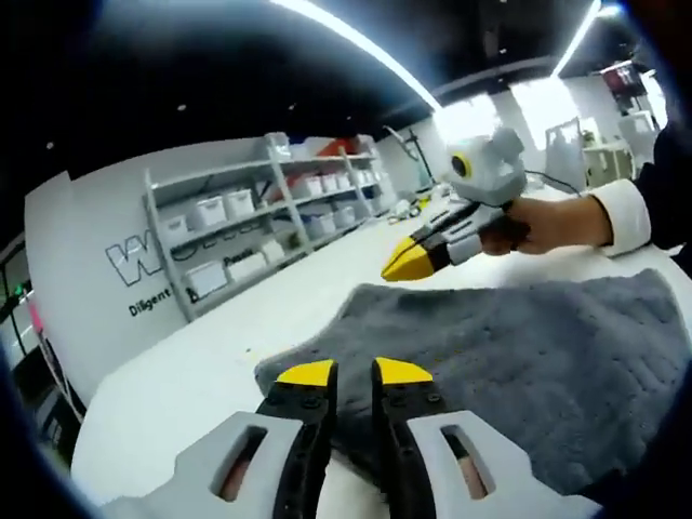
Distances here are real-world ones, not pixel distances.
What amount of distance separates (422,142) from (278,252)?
469.0 centimetres

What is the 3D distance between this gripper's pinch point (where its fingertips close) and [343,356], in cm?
5.5

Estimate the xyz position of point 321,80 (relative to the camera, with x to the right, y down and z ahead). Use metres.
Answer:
(-0.394, -2.454, 2.454)

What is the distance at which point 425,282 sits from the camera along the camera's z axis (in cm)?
33.4

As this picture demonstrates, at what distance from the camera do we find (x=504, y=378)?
97 mm

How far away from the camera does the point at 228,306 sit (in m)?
0.749

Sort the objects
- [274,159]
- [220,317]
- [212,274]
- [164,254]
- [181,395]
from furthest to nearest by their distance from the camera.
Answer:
1. [274,159]
2. [212,274]
3. [164,254]
4. [220,317]
5. [181,395]

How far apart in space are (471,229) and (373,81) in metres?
3.952

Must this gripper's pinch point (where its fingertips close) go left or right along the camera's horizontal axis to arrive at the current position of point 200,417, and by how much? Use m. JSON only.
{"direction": "left", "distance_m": 0.171}

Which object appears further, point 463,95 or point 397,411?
point 463,95

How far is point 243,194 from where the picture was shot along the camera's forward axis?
81.60 inches

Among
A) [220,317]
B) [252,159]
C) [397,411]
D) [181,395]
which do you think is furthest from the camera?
[252,159]

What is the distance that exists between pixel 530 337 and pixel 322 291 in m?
0.423

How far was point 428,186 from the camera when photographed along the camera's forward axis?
193.1cm

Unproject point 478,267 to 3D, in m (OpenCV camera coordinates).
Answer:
(0.189, 0.014, 0.301)

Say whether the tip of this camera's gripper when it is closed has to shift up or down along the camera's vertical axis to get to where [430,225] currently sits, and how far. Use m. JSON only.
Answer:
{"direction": "up", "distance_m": 0.085}

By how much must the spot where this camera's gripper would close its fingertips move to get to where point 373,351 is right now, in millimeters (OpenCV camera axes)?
(21, 23, 45)

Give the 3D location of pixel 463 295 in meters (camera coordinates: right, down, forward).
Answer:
(0.103, 0.034, 0.189)

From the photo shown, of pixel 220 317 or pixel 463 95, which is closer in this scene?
pixel 220 317

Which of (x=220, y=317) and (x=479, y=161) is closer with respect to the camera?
(x=479, y=161)

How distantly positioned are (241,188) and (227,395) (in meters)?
3.000

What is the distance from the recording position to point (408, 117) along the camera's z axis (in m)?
4.787

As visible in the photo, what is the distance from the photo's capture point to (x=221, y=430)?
49mm

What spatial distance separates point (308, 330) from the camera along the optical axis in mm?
326

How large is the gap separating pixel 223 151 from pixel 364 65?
234.8cm

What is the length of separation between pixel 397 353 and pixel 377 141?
6.275 meters

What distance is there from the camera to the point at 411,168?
5299mm
